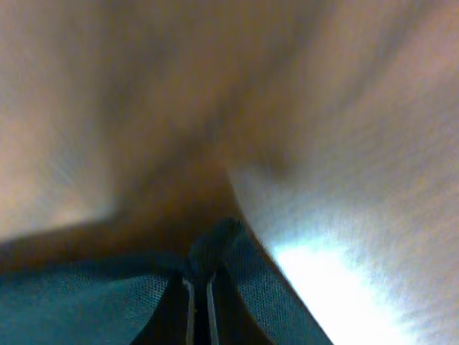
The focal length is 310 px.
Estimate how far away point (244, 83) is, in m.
0.09
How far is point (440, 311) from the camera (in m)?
0.10
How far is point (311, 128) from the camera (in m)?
0.09
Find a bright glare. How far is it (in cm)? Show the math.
Location: (351, 311)
Endpoints: (315, 318), (368, 280)
Apparent size = √((368 - 315)² + (318 - 280)²) = 65 px
True size ≈ 2.3 cm
Depth = focal length × true size / apparent size = 310 × 2.3 / 65 = 11.0 cm
